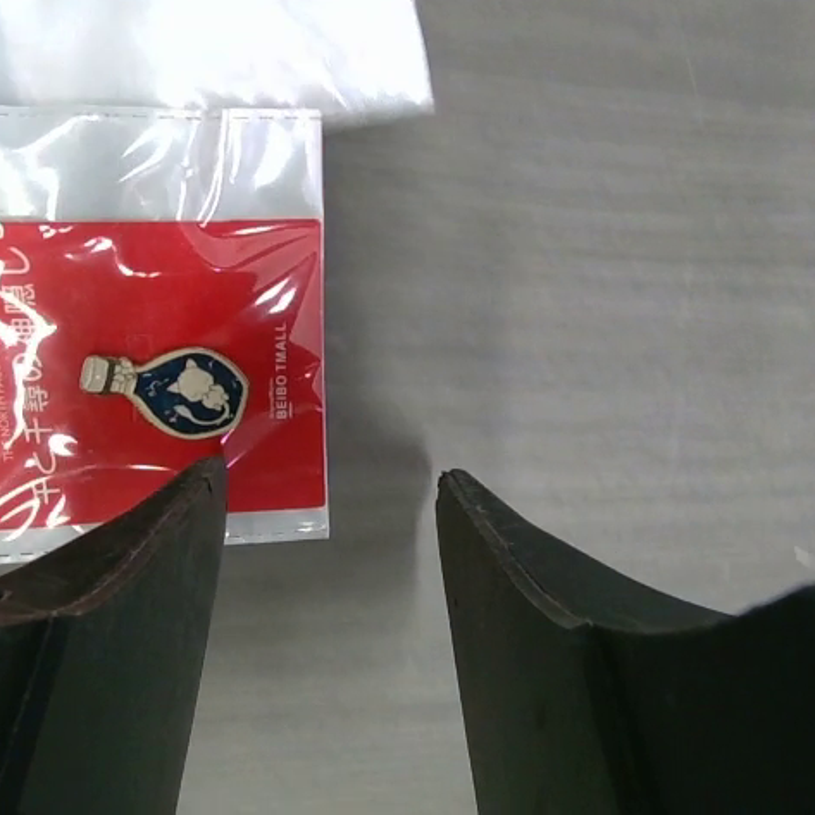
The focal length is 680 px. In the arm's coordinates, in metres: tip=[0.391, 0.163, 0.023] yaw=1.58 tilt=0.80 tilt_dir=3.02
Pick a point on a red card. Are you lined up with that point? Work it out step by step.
Red card: pixel (107, 354)
Where the gripper would land, going straight down: (328, 480)
Error right in the image ≈ -0.046 m
Error up in the image ≈ 0.028 m
Image right, in the arm's axes = (cos(yaw), sin(yaw)) = (cos(1.58), sin(1.58)) = (-0.009, 1.000)
Image up, in the arm's axes = (-sin(yaw), cos(yaw)) = (-1.000, -0.009)
Move = error right · image right + error up · image up = -0.046 · (-0.009, 1.000) + 0.028 · (-1.000, -0.009) = (-0.028, -0.046) m
Target = tip + move = (0.391, 0.163) + (-0.028, -0.046) = (0.363, 0.117) m
Length of the move = √((-0.028)² + (-0.046)²) = 0.054 m
Lined up (within 0.02 m)? 0.054 ≥ 0.02, so no
